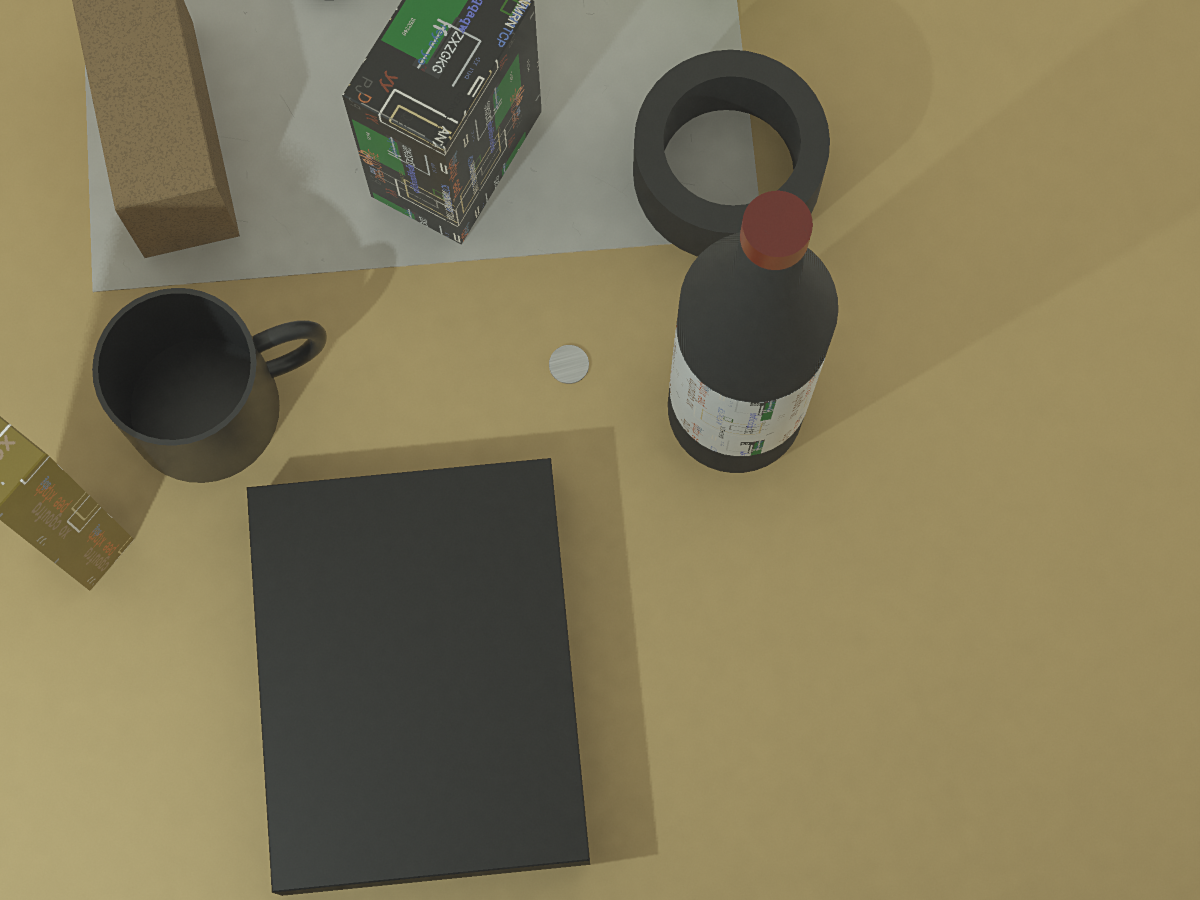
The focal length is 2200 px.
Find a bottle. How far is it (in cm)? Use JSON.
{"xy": [751, 338], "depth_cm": 101.5}
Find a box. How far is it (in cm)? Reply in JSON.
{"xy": [445, 106], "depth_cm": 111.4}
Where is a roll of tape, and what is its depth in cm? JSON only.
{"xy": [719, 91], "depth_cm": 124.4}
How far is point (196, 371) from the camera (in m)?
1.230
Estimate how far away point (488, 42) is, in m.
1.122
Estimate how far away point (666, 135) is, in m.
1.245
